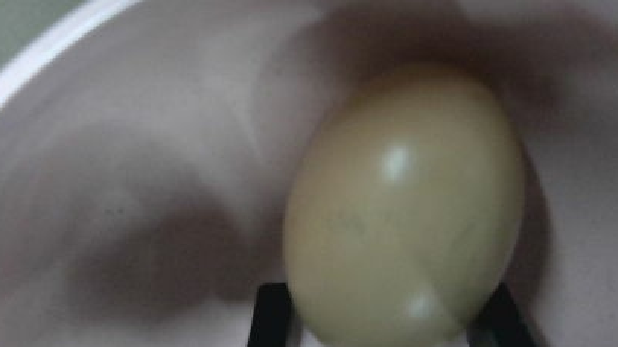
The alignment correction needed for the egg at 404,210 in the tool frame is 0.003 meters right and 0.034 meters up.
The arm's lateral step to align the jaws with the bowl at 92,148 is 0.056 meters left.
